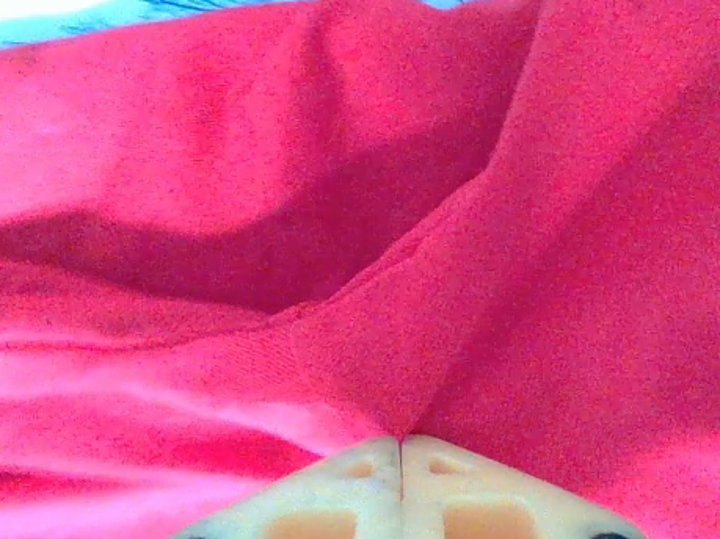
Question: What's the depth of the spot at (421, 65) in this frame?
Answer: 0.127 m

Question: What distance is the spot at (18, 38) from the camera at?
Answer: 0.151 m

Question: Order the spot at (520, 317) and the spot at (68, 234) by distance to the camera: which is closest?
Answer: the spot at (520, 317)

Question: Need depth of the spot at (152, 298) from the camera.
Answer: 0.139 m

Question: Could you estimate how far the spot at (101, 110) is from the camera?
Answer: 0.138 m

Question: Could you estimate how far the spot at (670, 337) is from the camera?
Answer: 0.116 m

